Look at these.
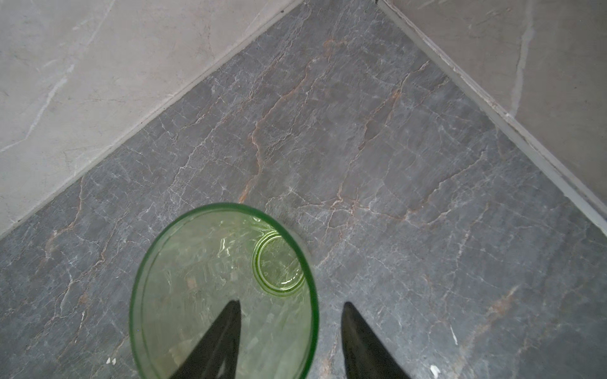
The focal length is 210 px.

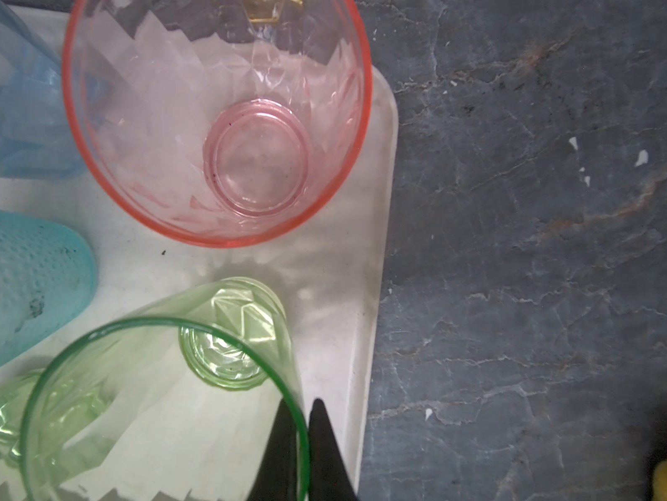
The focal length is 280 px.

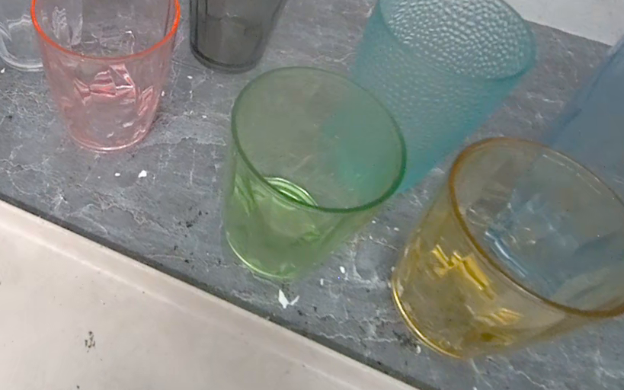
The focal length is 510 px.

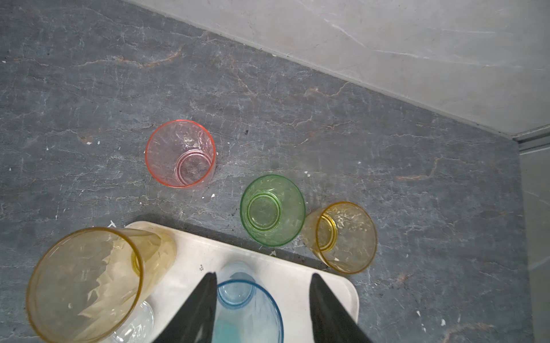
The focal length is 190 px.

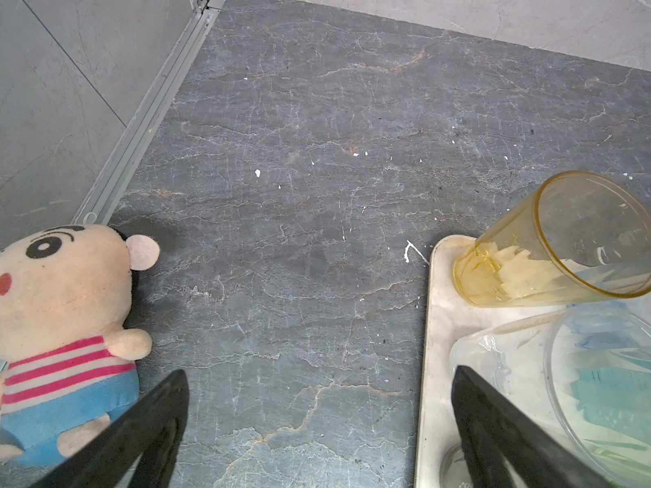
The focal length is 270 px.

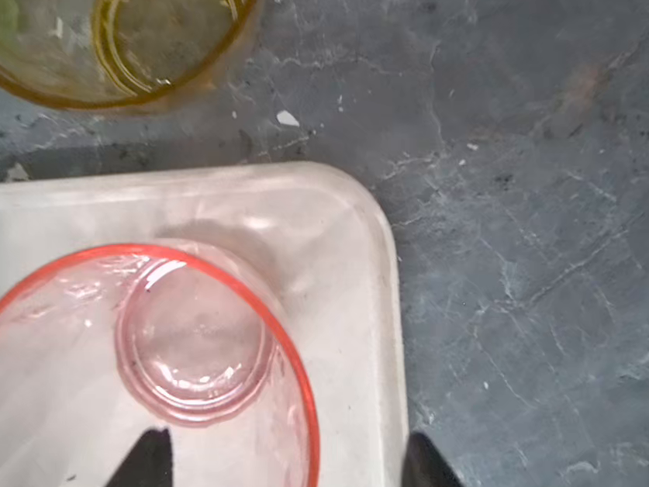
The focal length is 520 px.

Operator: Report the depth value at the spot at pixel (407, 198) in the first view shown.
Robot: 21.4cm
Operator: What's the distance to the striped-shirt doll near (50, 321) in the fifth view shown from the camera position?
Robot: 19.9cm
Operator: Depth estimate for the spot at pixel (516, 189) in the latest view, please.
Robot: 21.5cm
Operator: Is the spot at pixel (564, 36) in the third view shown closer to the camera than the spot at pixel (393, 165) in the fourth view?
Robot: no
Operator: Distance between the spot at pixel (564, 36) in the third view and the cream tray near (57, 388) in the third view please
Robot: 49.1cm
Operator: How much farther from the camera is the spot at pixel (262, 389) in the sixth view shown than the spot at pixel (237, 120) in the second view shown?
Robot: 5.3cm
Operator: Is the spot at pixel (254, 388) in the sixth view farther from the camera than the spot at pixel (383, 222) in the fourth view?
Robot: no
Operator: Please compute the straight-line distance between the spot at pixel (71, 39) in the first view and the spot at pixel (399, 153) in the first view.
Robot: 33.1cm
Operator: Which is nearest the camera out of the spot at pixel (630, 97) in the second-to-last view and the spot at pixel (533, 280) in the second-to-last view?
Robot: the spot at pixel (533, 280) in the second-to-last view
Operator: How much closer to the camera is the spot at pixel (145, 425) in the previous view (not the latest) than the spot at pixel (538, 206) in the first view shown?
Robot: 12.1cm
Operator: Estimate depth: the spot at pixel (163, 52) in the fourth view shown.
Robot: 36.0cm
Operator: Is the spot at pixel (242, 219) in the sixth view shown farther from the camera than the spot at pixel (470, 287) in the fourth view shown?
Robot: no
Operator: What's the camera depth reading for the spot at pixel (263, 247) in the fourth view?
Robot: 31.6cm
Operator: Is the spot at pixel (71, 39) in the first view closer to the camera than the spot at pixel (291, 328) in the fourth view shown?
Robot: yes
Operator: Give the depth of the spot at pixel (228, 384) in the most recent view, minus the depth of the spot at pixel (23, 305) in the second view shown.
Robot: 11.0cm
